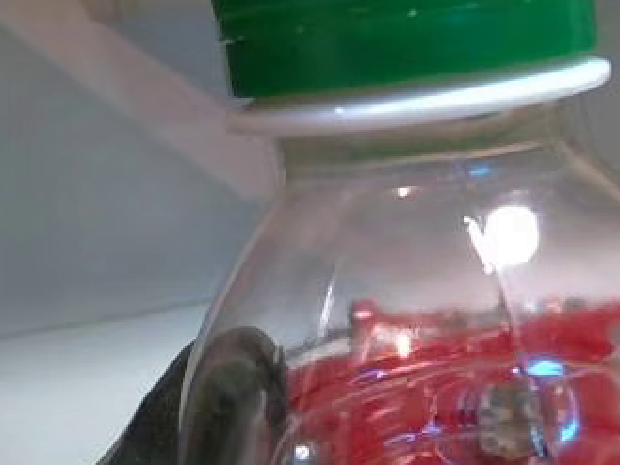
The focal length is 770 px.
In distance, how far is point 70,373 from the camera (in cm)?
55.8

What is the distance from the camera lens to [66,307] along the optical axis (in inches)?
22.36

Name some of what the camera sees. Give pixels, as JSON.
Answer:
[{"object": "clear green-capped bottle", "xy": [466, 405]}]

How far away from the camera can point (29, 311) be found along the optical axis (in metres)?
0.563

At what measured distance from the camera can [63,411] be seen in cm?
55.1

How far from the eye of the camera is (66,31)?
1.982 ft

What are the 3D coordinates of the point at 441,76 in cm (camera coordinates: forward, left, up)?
(5.8, -1.0, 1.2)

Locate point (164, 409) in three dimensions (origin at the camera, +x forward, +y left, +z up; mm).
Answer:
(77, 14, -18)

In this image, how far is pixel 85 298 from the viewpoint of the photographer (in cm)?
57.1

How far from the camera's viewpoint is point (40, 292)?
0.568 m

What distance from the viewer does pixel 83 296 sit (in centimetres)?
57.1
